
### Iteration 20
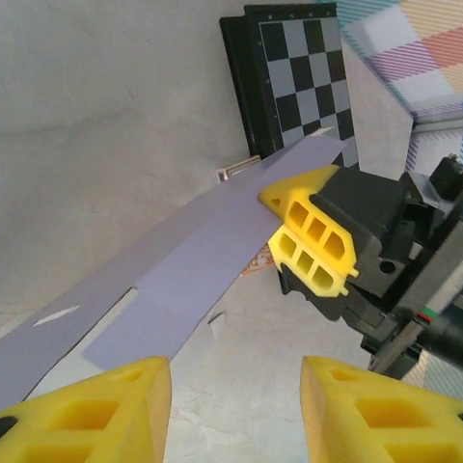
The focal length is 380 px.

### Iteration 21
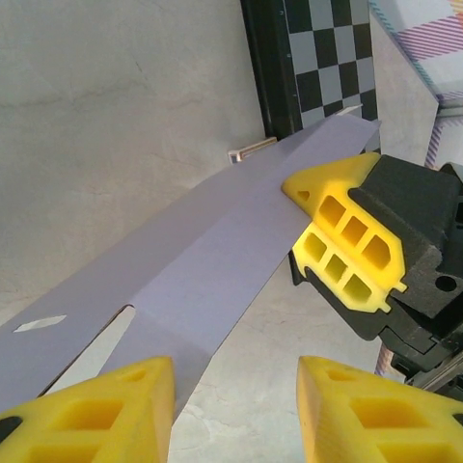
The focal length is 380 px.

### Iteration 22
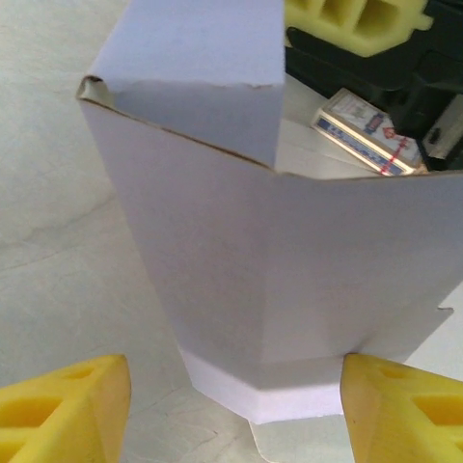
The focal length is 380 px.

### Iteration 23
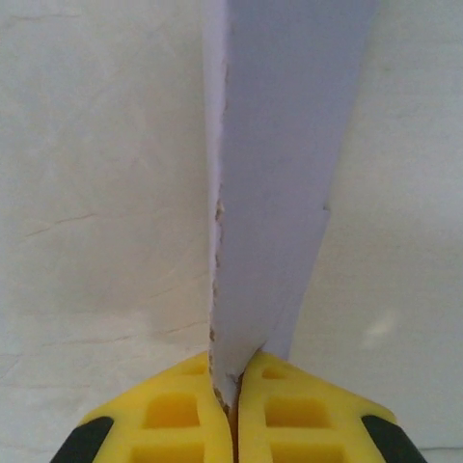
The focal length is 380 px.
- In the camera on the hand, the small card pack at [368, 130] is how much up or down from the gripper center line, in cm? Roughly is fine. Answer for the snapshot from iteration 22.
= up 1
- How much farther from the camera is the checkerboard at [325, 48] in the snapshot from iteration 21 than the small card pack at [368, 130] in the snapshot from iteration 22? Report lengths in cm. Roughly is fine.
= 11
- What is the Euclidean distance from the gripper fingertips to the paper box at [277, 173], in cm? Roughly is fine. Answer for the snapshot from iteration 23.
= 5
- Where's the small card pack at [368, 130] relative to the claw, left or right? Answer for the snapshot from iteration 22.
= right
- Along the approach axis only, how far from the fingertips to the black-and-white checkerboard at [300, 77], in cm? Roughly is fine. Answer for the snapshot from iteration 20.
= 43
